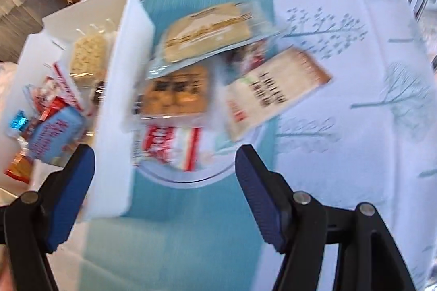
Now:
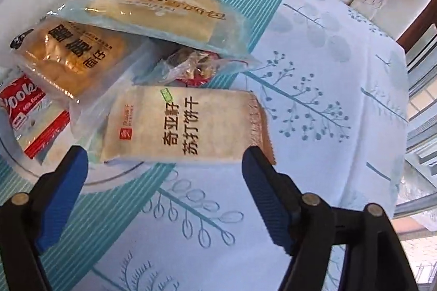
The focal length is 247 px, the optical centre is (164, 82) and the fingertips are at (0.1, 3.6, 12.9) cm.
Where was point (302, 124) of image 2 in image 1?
[332, 44]
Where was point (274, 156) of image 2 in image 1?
[328, 74]
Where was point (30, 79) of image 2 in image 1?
[159, 126]
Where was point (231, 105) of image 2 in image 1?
[286, 61]
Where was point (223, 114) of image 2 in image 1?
[286, 69]
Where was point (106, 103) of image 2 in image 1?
[217, 108]
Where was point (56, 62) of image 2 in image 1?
[171, 104]
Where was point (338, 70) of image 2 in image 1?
out of view
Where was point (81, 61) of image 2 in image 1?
[188, 93]
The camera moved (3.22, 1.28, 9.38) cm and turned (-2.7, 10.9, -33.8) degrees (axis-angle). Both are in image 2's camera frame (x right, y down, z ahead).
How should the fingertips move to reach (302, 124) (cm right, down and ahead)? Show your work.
Match in image 1: (332, 44)
Lens distortion: too large to triangulate
Depth by eye ≈ 19.3 cm
Right of the camera ≈ 12.3 cm
Down from the camera ≈ 3.7 cm
Offset = (right, down, depth) - fingertips = (12.3, 3.7, 19.3) - (0.1, 3.6, 12.9) = (12.2, 0.1, 6.4) cm
Between the fingers? no
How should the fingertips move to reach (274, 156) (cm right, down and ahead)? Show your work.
Match in image 1: (328, 74)
Lens distortion: too large to triangulate
Depth by eye ≈ 17.2 cm
Right of the camera ≈ 8.5 cm
Down from the camera ≈ 5.7 cm
Offset = (right, down, depth) - fingertips = (8.5, 5.7, 17.2) - (0.1, 3.6, 12.9) = (8.4, 2.1, 4.3) cm
Between the fingers? no
